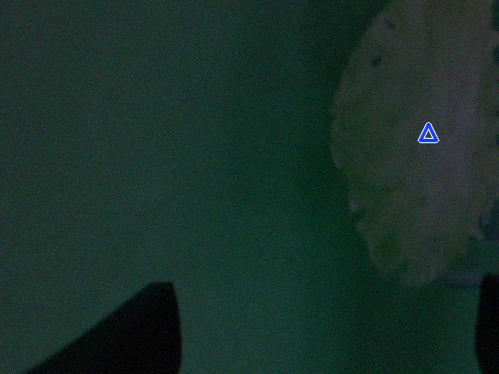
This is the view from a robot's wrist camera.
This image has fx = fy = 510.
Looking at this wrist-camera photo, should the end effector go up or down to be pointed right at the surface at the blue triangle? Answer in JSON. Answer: {"answer": "up"}
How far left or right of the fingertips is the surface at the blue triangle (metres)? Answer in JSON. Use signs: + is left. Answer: {"left_m": -0.038}
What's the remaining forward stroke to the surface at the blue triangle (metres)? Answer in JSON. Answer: {"answer_m": 0.075}
